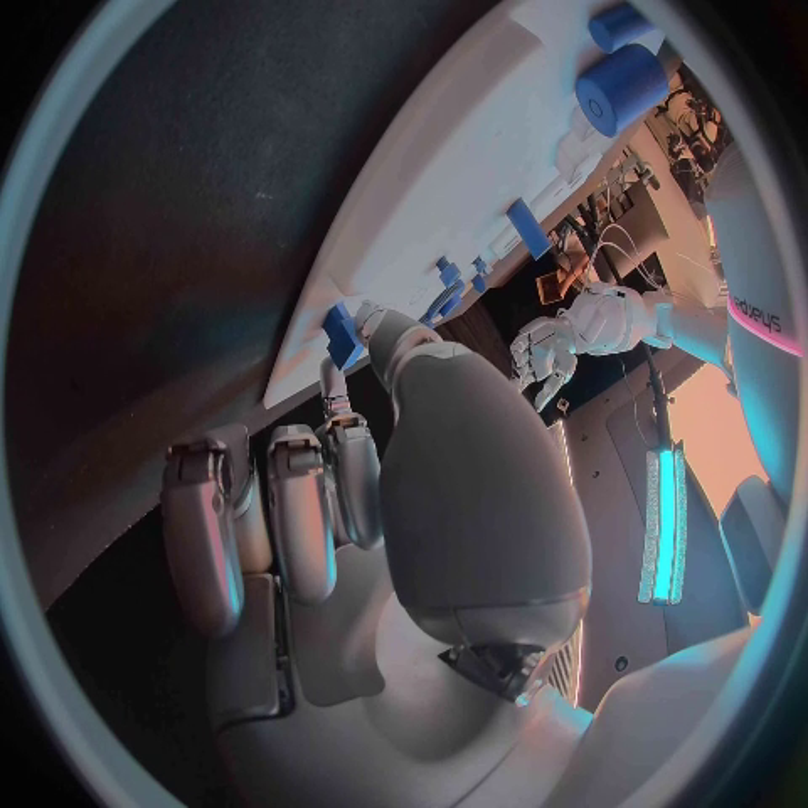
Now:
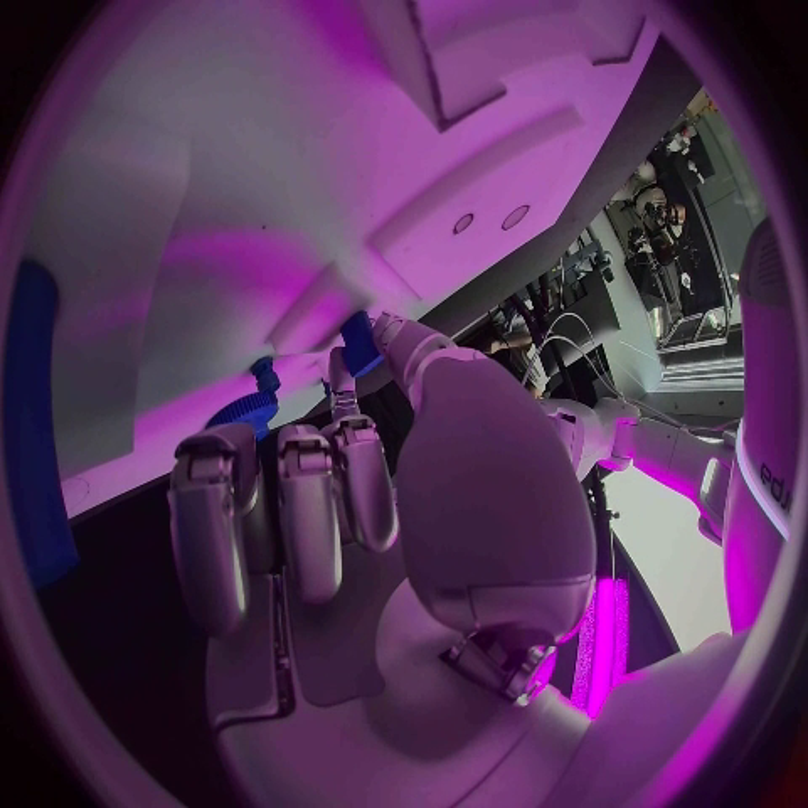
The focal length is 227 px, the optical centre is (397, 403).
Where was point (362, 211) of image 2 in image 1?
[534, 196]
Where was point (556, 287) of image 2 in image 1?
[604, 200]
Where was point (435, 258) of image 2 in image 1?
[545, 207]
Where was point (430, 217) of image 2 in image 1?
[550, 195]
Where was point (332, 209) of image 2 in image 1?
[530, 197]
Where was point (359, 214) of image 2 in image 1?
[533, 197]
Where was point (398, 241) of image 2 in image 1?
[540, 204]
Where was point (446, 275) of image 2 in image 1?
[544, 213]
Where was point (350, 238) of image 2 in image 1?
[528, 204]
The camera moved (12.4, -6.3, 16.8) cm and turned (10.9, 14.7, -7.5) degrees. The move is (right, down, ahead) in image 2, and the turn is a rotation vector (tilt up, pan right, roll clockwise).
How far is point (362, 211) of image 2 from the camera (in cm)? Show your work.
In image 1: (534, 196)
Lens distortion: too large to triangulate
Estimated depth ≈ 7.2 cm
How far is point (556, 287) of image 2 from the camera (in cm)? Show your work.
In image 1: (604, 200)
Lens distortion: too large to triangulate
Estimated depth ≈ 106.2 cm
